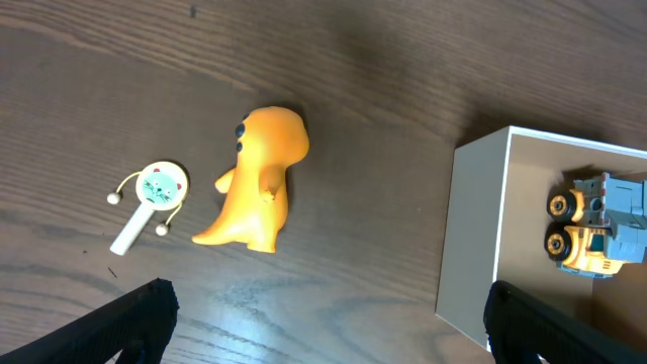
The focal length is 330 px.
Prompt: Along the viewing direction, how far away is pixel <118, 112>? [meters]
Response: 0.346 meters

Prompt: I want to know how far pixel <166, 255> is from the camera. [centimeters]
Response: 33.6 centimeters

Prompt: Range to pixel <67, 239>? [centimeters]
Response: 32.9 centimeters

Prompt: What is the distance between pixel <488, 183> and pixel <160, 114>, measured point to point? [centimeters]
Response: 33.9 centimeters

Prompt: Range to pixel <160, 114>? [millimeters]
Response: 350 millimeters

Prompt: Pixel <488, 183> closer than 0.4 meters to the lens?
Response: Yes

